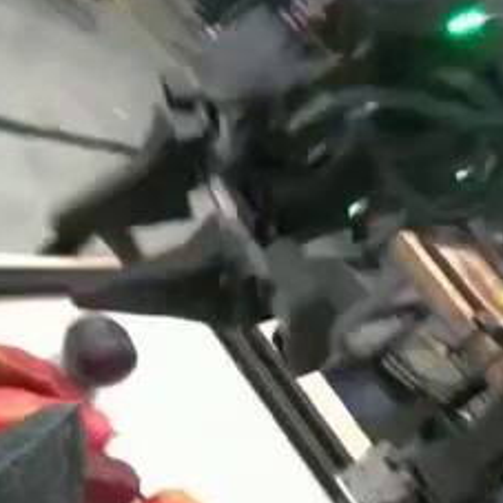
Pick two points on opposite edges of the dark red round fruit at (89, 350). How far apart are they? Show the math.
Actual size ≈ 5.8 cm
Endpoints: (63, 350), (136, 350)
Size in the image = 136 - 63 = 73 px
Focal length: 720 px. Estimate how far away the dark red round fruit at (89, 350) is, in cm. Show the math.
Depth = focal length × actual size / size in the image = 720 × 5.8 / 73 = 57.2 cm
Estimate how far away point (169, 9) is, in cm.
537.6
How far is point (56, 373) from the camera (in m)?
0.548
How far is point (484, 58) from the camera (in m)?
0.291
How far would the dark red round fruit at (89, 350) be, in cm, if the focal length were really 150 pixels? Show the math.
Depth = focal length × actual size / size in the image = 150 × 5.8 / 73 = 11.9 cm
